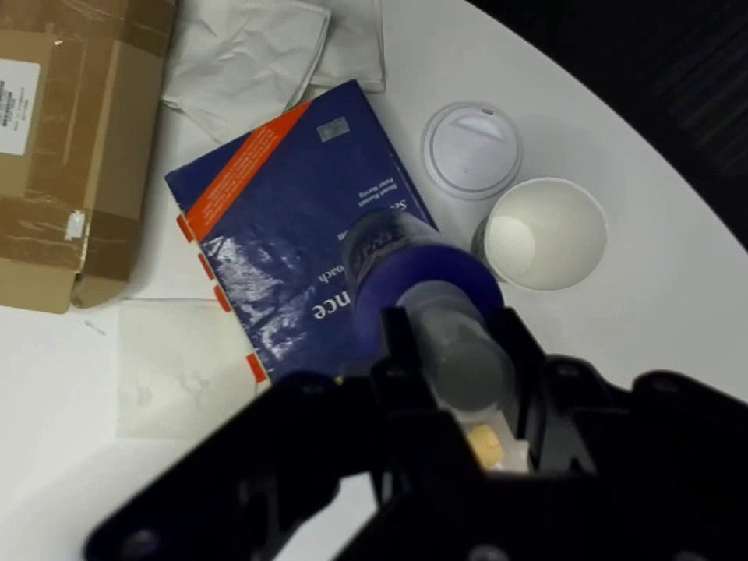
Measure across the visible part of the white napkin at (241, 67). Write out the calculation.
Actual size ≈ 12.9 cm
Opposite edges: (171, 51), (307, 82)
Size in pixels = sqrt((307 - 171)^2 + (82 - 51)^2) = 139 px
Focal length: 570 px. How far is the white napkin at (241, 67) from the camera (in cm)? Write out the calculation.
Depth = focal length * actual size / size in pixels = 570 * 12.9 / 139 = 52.9 cm
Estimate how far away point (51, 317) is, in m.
0.513
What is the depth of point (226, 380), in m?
0.515
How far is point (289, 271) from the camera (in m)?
0.478
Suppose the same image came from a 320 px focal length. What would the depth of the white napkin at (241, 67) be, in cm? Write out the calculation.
Depth = focal length * actual size / size in pixels = 320 * 12.9 / 139 = 29.7 cm
